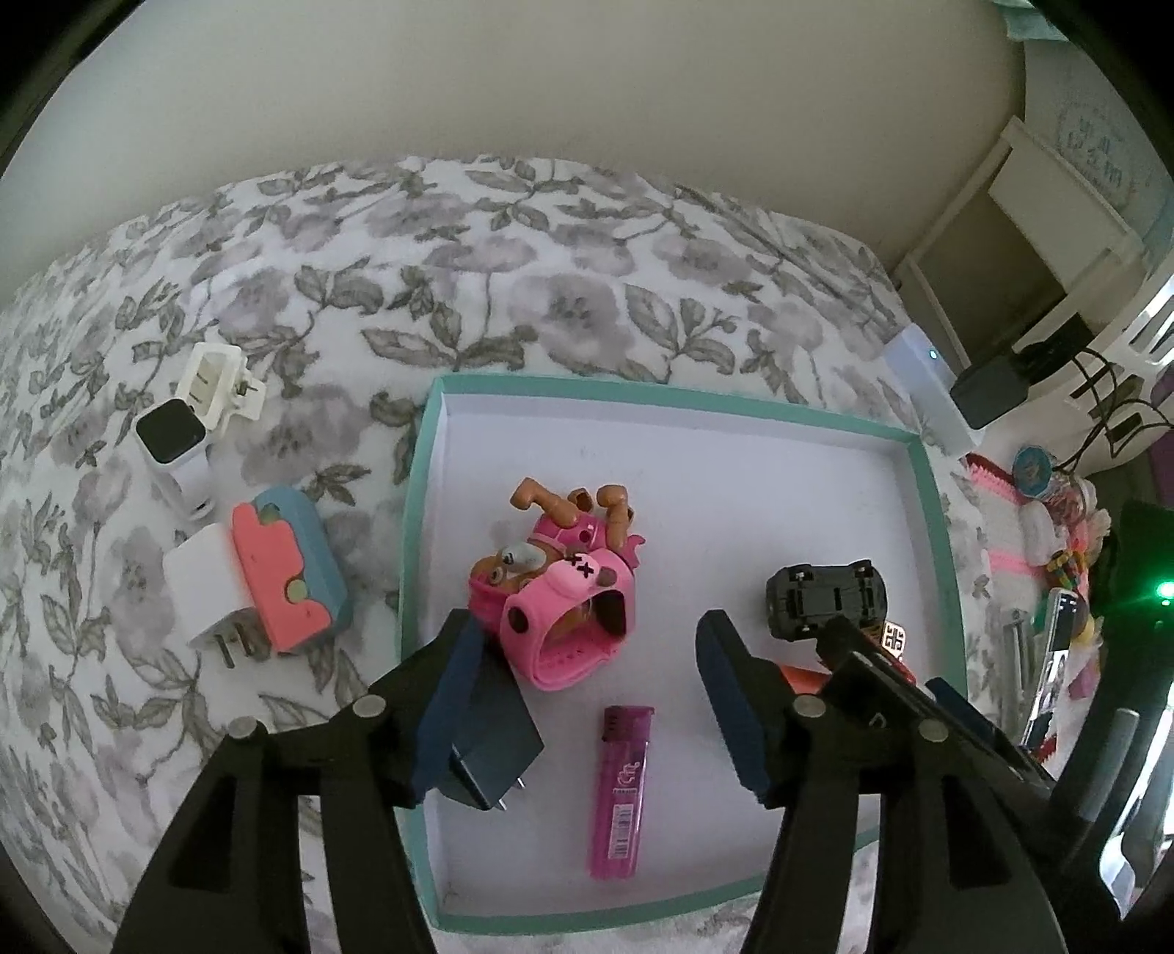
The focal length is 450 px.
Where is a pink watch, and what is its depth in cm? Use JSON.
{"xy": [548, 621], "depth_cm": 12.8}
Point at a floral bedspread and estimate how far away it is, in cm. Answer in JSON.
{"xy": [356, 282], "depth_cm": 22.8}
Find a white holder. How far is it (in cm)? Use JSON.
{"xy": [218, 385], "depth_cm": 17.3}
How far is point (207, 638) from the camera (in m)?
0.137
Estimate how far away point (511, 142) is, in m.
0.320
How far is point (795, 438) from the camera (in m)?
0.243
